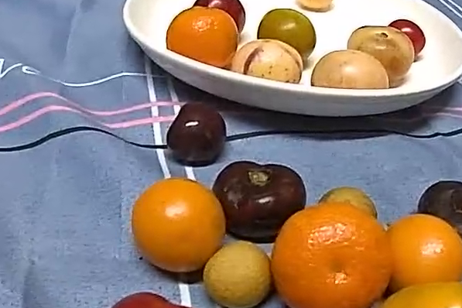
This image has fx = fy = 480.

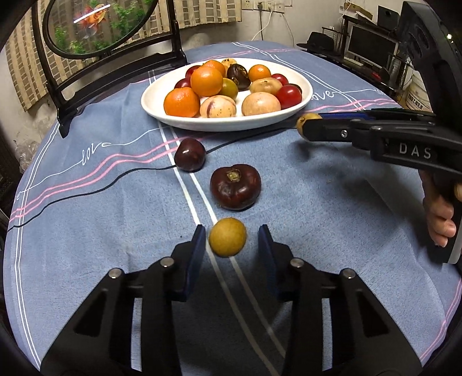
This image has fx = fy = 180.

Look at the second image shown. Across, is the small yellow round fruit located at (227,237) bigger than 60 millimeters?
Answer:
no
